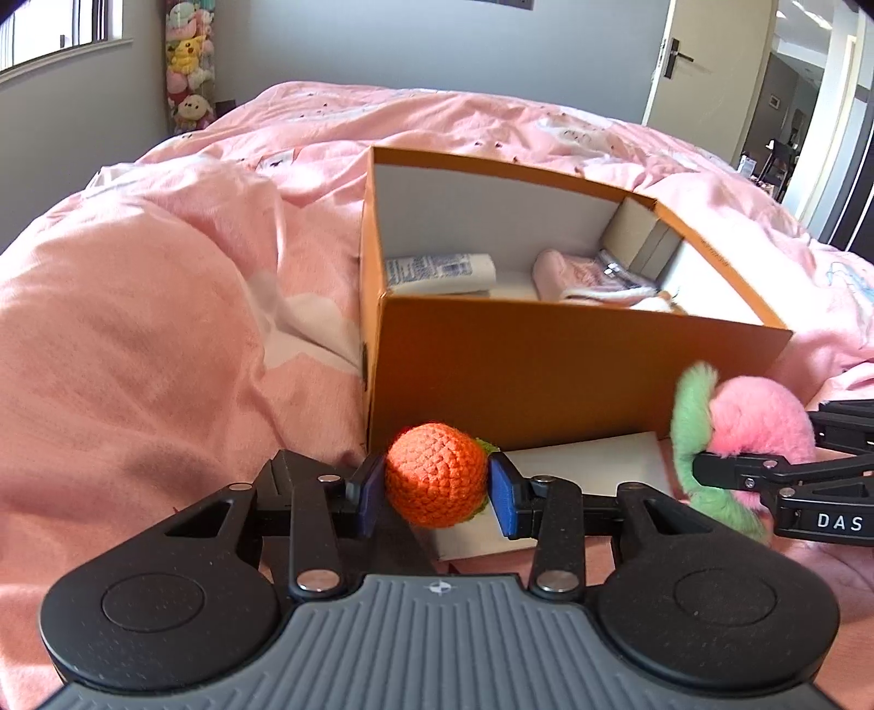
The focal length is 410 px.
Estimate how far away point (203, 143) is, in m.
0.560
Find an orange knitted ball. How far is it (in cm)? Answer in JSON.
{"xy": [435, 467], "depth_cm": 13.4}
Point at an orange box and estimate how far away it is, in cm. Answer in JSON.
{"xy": [511, 368], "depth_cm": 18.9}
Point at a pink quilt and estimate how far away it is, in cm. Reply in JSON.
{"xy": [180, 309], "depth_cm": 19.1}
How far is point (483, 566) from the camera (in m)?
0.217
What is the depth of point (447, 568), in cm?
21.2
